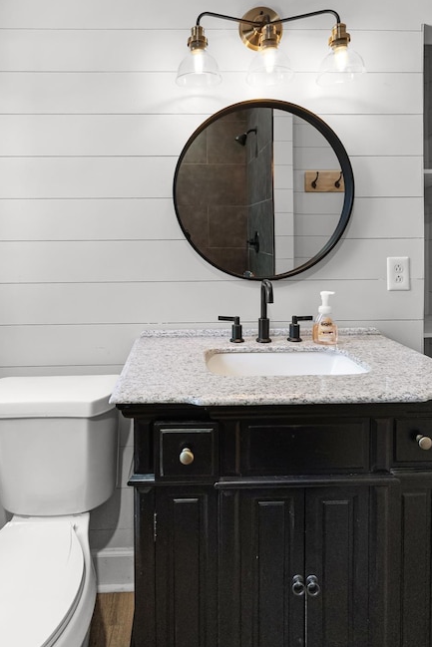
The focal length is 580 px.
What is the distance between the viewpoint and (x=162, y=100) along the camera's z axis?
1.98 metres

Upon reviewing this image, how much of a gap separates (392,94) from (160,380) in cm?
137

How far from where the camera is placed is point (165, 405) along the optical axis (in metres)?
1.31

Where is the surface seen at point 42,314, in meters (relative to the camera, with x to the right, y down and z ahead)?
(-0.61, -0.03, 2.02)

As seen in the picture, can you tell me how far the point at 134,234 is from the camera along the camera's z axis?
201 centimetres

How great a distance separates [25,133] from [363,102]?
1.18 meters

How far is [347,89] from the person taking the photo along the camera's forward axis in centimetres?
202

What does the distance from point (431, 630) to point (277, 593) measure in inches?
15.4

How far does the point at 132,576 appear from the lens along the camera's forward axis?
84.0 inches

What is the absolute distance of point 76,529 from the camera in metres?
1.70

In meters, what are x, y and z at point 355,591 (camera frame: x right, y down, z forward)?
(0.33, 0.63, 1.39)

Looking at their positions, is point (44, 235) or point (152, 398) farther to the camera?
point (44, 235)

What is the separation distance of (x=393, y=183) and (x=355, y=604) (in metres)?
1.38

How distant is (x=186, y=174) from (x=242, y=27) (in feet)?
1.76

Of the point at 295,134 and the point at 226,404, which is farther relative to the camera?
the point at 295,134

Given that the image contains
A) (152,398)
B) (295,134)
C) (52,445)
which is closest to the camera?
(152,398)

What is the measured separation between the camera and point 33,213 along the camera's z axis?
77.8 inches

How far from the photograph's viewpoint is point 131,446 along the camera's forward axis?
2095 mm

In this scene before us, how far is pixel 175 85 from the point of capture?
197 cm

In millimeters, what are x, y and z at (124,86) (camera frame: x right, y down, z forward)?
(-317, -819, 1966)

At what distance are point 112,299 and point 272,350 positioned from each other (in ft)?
1.98

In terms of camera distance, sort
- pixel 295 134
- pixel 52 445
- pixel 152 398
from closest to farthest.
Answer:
pixel 152 398 → pixel 52 445 → pixel 295 134
